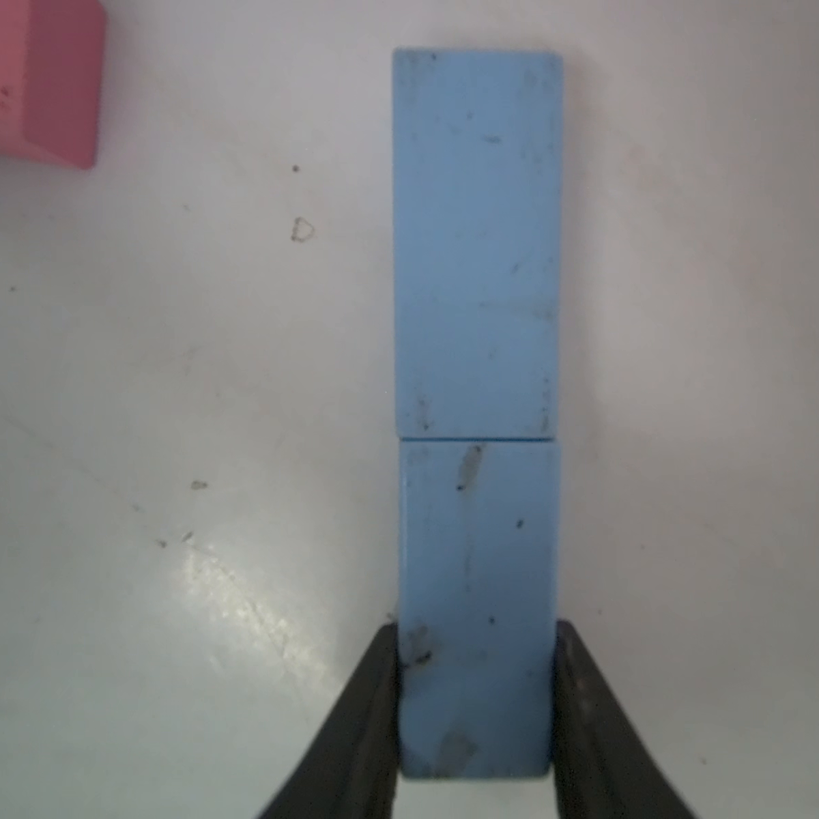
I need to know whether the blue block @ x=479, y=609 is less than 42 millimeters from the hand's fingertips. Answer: yep
